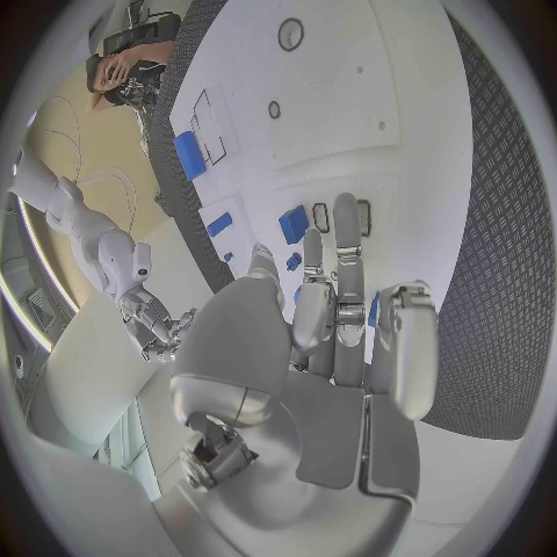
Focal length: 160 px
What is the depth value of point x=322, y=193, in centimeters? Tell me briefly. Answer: Point x=322, y=193 lies at roughly 11.9 centimeters from the camera.
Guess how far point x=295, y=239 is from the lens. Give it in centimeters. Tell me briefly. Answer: From the lens, point x=295, y=239 is about 12.8 centimeters away.
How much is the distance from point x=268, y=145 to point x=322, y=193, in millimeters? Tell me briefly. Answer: Between point x=268, y=145 and point x=322, y=193, the distance is 61 millimeters.
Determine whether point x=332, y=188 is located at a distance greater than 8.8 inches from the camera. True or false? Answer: False.
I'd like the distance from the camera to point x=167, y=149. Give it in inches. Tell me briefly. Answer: The distance between the lens and point x=167, y=149 is 11.0 inches.
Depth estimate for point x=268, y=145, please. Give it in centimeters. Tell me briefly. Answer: The z-distance from the camera to point x=268, y=145 is 12.3 centimeters.
